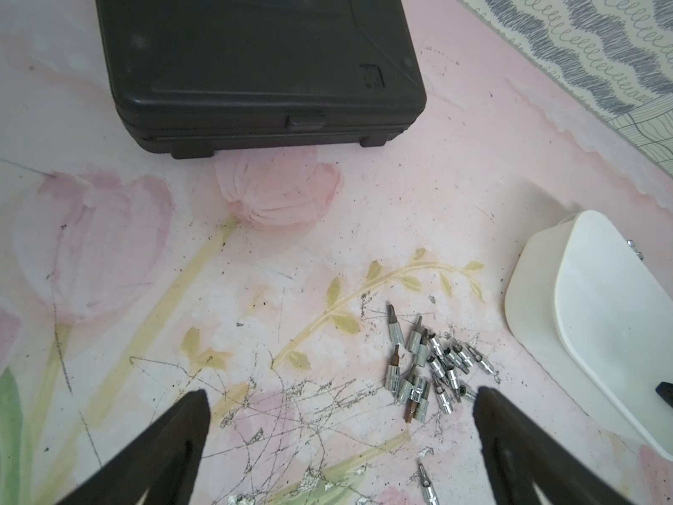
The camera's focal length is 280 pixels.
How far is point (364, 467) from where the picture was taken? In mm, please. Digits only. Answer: 236
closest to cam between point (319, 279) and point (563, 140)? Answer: point (319, 279)
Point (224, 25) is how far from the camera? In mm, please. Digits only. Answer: 182
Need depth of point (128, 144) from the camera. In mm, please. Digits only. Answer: 210
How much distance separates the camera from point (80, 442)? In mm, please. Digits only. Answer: 176
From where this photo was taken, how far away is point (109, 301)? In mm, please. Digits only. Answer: 192
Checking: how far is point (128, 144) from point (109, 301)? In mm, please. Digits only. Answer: 106
